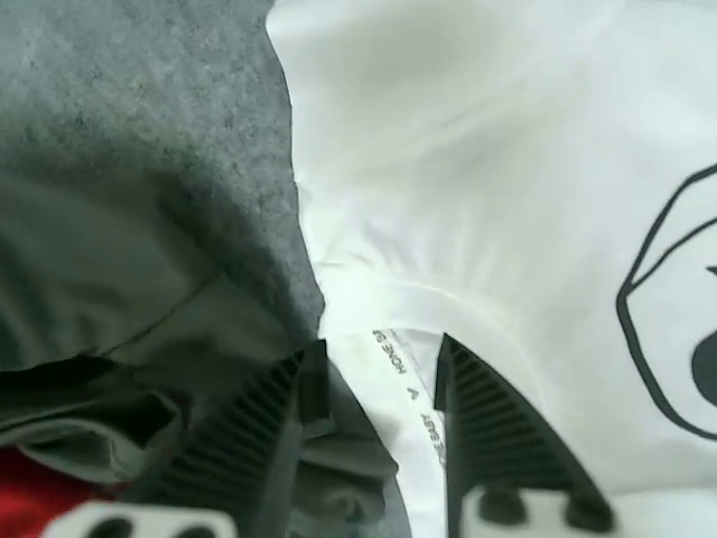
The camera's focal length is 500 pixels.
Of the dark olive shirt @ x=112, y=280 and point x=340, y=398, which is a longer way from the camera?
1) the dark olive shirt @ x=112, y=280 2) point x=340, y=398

2) point x=340, y=398

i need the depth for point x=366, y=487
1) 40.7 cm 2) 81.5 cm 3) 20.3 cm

3) 20.3 cm

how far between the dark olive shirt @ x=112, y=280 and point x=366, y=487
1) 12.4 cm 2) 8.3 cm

1) 12.4 cm

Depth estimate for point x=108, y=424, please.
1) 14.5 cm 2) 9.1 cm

1) 14.5 cm

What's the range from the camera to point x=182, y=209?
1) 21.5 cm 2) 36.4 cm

1) 21.5 cm

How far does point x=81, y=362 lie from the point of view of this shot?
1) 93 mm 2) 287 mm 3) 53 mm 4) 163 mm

4) 163 mm

